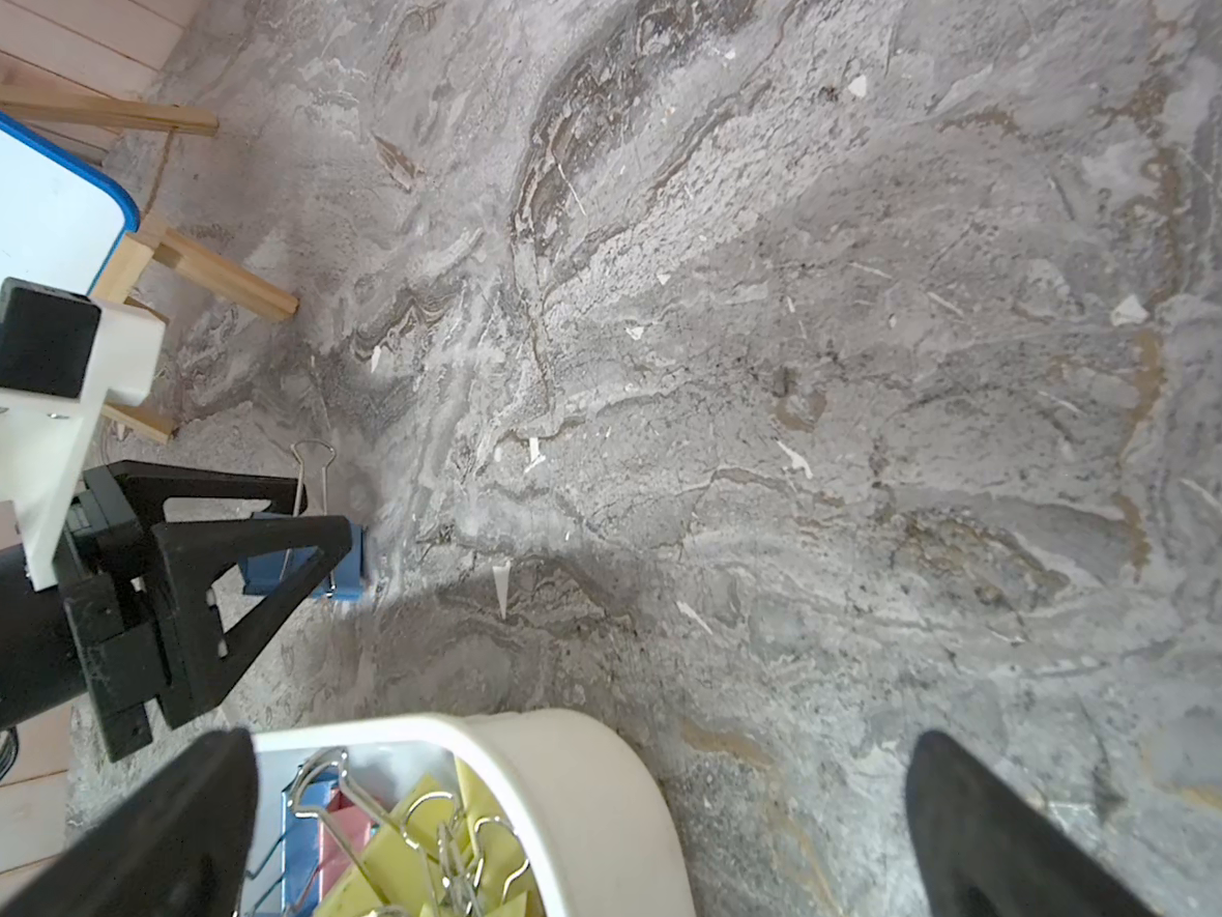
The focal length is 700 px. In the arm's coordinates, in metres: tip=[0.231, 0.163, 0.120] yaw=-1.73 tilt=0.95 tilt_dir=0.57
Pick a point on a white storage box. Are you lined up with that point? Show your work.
White storage box: at (595, 792)
Going straight down, the gripper lands at: (584, 767)
Error right in the image ≈ -0.061 m
Error up in the image ≈ -0.035 m
Image right, in the arm's axes = (cos(yaw), sin(yaw)) = (cos(-1.73), sin(-1.73)) = (-0.159, -0.987)
Image up, in the arm's axes = (-sin(yaw), cos(yaw)) = (0.987, -0.159)
Move = error right × image right + error up × image up = -0.061 × (-0.159, -0.987) + (-0.035) × (0.987, -0.159) = (-0.025, 0.066) m
New position = tip + move = (0.231, 0.163) + (-0.025, 0.066) = (0.206, 0.229) m
Distance to move = √((-0.025)² + 0.066²) = 0.071 m
Lined up (within 0.02 m)? 0.071 ≥ 0.02, so no
